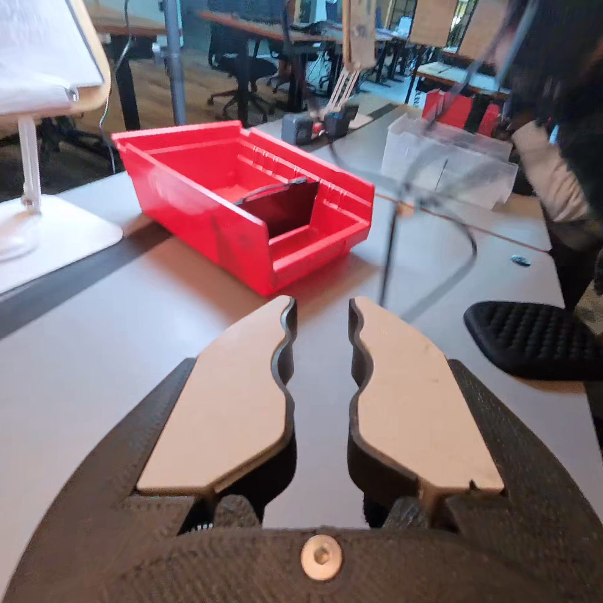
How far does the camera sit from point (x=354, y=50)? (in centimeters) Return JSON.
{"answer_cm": 100.0}
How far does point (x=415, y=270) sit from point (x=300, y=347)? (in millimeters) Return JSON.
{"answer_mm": 258}
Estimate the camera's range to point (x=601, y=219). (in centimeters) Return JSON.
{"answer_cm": 33.8}
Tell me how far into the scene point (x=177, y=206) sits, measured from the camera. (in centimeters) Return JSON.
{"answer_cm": 45.3}
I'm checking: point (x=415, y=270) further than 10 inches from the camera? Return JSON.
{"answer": true}
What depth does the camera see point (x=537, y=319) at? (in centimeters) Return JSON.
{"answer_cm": 43.7}
